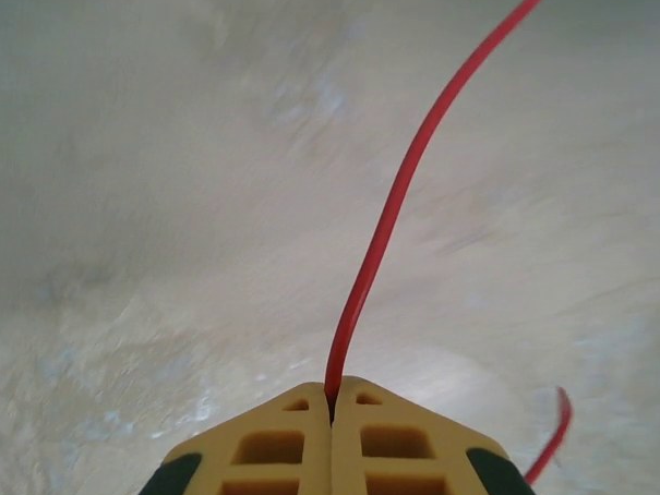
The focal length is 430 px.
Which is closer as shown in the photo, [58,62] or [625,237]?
[58,62]

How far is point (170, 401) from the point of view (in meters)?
0.189

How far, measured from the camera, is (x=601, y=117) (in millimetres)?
271

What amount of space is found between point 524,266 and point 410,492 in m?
0.215

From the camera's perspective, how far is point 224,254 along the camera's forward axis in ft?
0.652

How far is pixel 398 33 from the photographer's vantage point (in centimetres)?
23.1

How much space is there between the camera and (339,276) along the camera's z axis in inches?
8.44

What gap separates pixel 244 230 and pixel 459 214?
0.118 metres

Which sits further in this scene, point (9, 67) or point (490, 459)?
point (9, 67)

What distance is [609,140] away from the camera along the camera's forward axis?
0.892ft

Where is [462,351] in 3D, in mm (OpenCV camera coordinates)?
(72, 57, 233)

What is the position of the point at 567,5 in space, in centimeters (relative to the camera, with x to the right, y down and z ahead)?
(15.1, -15.3, 26.7)

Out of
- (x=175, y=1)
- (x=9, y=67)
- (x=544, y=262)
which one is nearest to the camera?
(x=9, y=67)

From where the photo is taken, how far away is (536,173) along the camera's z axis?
0.831 ft

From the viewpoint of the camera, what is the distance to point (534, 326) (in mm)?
247

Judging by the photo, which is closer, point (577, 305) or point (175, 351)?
point (175, 351)

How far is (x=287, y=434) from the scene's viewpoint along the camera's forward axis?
0.071m

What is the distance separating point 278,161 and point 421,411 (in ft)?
0.512

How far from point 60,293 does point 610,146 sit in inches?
12.62

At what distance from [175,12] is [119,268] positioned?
122mm

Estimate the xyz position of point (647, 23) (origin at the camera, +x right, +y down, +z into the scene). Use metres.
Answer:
(0.215, -0.152, 0.287)

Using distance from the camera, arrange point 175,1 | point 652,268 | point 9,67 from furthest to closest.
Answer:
point 652,268 → point 175,1 → point 9,67

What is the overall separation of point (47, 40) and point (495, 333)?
0.263 m
